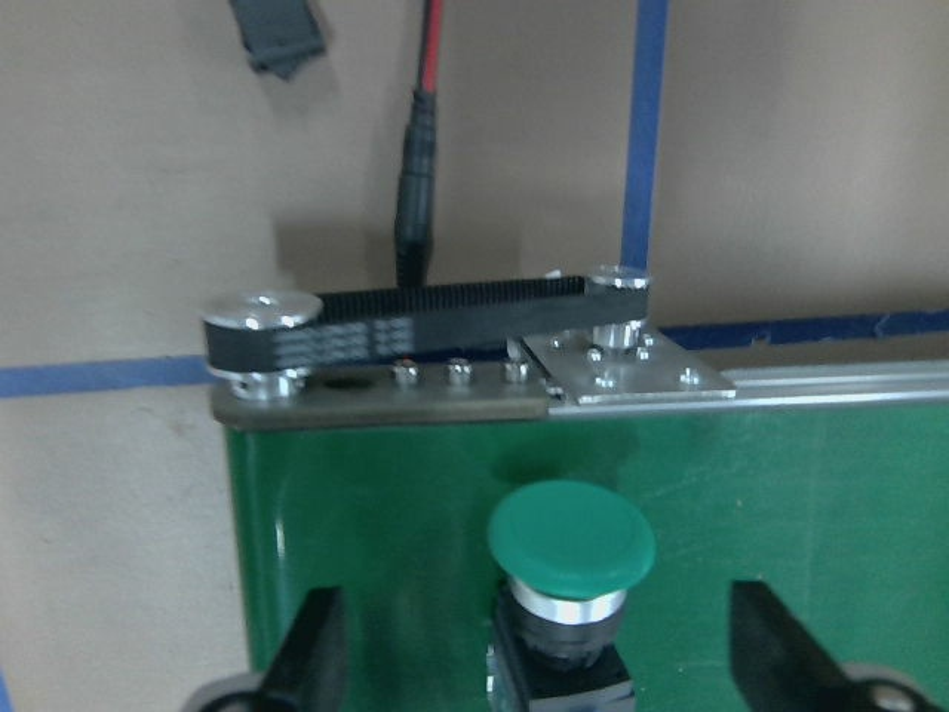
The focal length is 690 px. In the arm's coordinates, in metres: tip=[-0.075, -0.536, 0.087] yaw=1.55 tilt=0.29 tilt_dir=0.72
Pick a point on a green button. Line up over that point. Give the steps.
Green button: pixel (571, 543)
Where the gripper would land: (532, 605)
Offset right in the image ~ 0.010 m
Offset up in the image ~ 0.013 m
Image right, in the arm's axes = (cos(yaw), sin(yaw)) = (cos(1.55), sin(1.55)) = (0.021, 1.000)
Image up, in the arm's axes = (-sin(yaw), cos(yaw)) = (-1.000, 0.021)
Move = offset right * image right + offset up * image up = 0.010 * (0.021, 1.000) + 0.013 * (-1.000, 0.021) = (-0.013, 0.010) m
Target = tip + move = (-0.075, -0.536) + (-0.013, 0.010) = (-0.088, -0.526) m
Distance to move = sqrt((-0.013)**2 + 0.010**2) = 0.016 m
Lined up before the move (within 0.02 m)? 0.016 < 0.02, so yes
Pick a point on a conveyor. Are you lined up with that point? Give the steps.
Conveyor: pixel (371, 521)
Where the gripper would land: (532, 605)
Offset right in the image ~ -0.035 m
Offset up in the image ~ 0.011 m
Image right, in the arm's axes = (cos(yaw), sin(yaw)) = (cos(1.55), sin(1.55)) = (0.021, 1.000)
Image up, in the arm's axes = (-sin(yaw), cos(yaw)) = (-1.000, 0.021)
Move = offset right * image right + offset up * image up = -0.035 * (0.021, 1.000) + 0.011 * (-1.000, 0.021) = (-0.012, -0.035) m
Target = tip + move = (-0.075, -0.536) + (-0.012, -0.035) = (-0.087, -0.571) m
Distance to move = sqrt((-0.012)**2 + (-0.035)**2) = 0.037 m
Lined up (within 0.02 m)? 0.037 >= 0.02, so no
